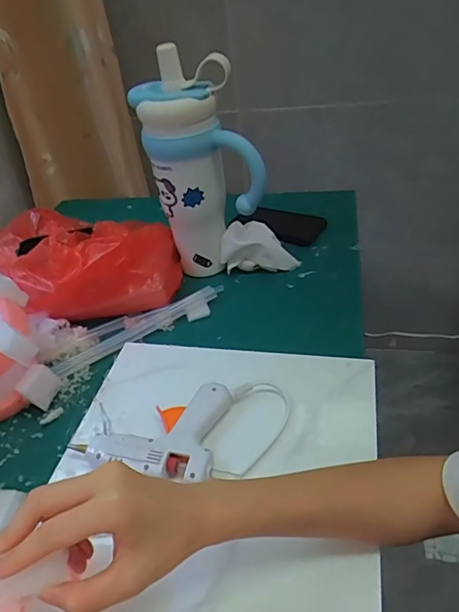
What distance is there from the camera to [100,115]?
37.37 inches

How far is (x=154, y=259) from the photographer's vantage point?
644 millimetres

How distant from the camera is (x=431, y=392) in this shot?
1.405 m

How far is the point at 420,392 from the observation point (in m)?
1.402

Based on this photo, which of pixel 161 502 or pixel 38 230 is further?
pixel 38 230

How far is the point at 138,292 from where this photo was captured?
0.625 metres

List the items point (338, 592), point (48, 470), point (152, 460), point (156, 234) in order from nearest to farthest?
1. point (338, 592)
2. point (152, 460)
3. point (48, 470)
4. point (156, 234)

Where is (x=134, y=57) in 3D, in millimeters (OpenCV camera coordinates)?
(-262, -687, 1310)

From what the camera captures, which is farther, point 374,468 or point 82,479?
point 374,468

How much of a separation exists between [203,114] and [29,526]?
464 millimetres

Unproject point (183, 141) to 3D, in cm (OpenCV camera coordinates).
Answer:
(-5.6, -20.1, 58.1)

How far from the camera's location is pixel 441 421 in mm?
1349

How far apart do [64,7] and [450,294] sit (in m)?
1.128

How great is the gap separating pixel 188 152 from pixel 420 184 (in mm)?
822

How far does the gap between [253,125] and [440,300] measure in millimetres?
694

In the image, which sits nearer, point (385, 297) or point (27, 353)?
point (27, 353)

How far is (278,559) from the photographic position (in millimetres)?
367

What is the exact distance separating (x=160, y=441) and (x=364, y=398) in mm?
213

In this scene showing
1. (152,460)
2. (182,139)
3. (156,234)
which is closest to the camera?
(152,460)

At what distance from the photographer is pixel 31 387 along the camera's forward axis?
502 millimetres

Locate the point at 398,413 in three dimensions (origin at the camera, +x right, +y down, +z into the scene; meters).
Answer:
(0.487, 0.307, 1.362)

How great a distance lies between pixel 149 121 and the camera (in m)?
0.571

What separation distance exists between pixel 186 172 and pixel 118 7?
2.816 feet
